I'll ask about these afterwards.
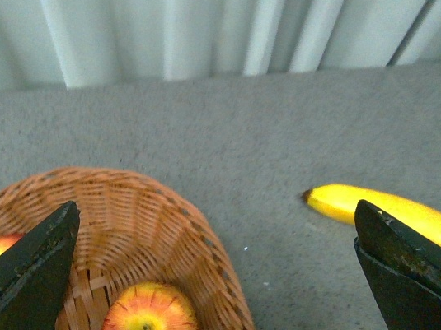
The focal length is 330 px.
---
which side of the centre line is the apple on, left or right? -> left
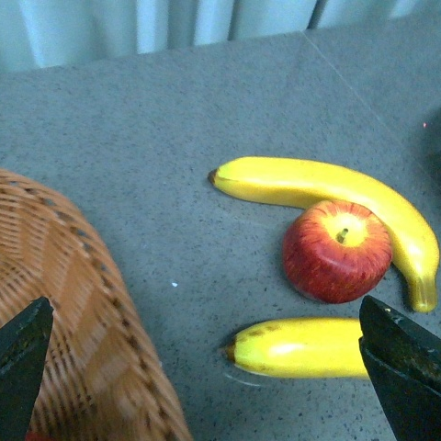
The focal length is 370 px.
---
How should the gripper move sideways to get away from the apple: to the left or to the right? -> left
